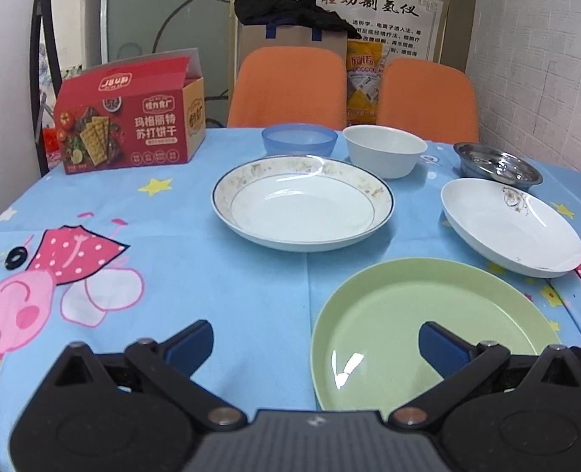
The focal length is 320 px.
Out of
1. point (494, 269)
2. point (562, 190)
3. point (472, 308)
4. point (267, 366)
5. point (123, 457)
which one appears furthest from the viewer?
point (562, 190)

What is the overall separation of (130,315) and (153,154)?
0.919 ft

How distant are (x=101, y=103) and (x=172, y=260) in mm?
286

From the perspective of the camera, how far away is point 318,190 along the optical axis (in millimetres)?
345

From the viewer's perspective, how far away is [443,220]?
0.313 m

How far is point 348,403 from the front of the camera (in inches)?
6.06

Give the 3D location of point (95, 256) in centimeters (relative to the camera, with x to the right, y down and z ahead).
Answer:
(-18.2, 1.7, 25.3)

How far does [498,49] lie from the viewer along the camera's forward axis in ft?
2.837

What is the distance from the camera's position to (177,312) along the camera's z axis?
0.676 feet

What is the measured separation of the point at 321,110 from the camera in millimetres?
877

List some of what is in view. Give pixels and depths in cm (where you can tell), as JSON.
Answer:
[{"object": "white oval dish", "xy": [511, 228], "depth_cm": 30.1}, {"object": "steel dish", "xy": [498, 168]}, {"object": "blue bowl", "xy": [299, 139]}, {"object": "green plate", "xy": [401, 311], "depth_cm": 20.9}, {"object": "rimmed white plate", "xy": [303, 204], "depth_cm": 32.6}, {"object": "red cracker box", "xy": [129, 132], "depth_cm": 38.6}]

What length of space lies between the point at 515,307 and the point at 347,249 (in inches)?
5.90

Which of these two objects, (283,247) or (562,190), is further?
(562,190)

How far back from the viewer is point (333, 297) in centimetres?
19.8

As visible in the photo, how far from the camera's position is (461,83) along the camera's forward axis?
33.95 inches

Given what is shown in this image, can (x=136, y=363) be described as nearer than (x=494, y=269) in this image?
Yes

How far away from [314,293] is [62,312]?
200 mm

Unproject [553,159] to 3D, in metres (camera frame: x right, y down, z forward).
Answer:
(0.745, -0.233, 0.655)
